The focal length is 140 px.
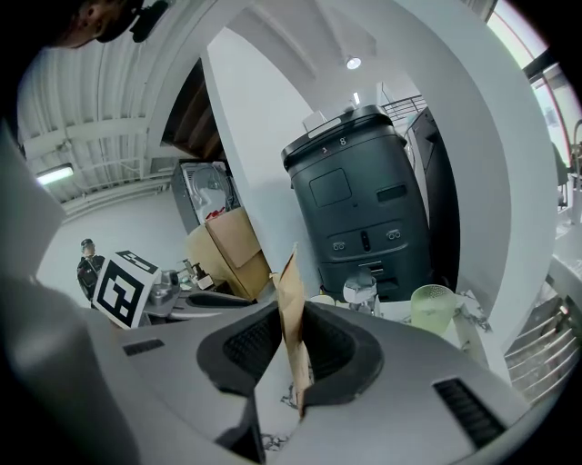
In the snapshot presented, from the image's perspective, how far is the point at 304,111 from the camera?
1.788 m

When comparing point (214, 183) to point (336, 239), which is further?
point (214, 183)

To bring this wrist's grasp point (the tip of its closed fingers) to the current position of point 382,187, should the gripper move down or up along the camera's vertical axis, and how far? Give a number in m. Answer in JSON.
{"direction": "up", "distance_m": 0.220}

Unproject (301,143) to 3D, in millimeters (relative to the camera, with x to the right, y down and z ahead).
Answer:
(33, -339, 470)

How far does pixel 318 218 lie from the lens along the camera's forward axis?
60.0cm

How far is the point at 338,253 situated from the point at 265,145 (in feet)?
2.539

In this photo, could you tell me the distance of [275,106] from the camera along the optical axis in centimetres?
101.9

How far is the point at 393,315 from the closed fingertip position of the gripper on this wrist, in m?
0.274

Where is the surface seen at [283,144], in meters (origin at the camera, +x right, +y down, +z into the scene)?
(-0.075, -0.686, 0.962)

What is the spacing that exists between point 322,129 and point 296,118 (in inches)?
56.32

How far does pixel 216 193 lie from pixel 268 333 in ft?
5.216

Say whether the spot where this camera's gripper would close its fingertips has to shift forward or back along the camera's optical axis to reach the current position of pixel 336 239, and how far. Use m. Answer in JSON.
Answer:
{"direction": "forward", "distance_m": 0.477}

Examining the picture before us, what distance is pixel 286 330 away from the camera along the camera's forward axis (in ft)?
0.283

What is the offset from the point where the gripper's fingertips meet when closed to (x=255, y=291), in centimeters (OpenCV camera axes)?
(-20.0, 26.8, 60.0)

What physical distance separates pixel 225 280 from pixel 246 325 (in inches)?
27.94

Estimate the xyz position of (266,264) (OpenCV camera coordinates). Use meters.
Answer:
(-0.151, 0.188, 0.782)

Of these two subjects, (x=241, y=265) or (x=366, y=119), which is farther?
(x=241, y=265)

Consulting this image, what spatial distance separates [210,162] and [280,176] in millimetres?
1115

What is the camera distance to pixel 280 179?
2.757 ft

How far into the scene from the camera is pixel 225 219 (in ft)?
2.017

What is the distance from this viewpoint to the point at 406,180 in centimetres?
40.6

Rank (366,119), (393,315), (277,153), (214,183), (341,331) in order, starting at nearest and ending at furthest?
(341,331) → (393,315) → (366,119) → (277,153) → (214,183)

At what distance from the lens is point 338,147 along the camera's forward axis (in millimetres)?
463

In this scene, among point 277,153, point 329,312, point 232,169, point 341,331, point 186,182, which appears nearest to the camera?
point 341,331

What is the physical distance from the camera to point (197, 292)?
0.172 m

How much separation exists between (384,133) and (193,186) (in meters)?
1.548
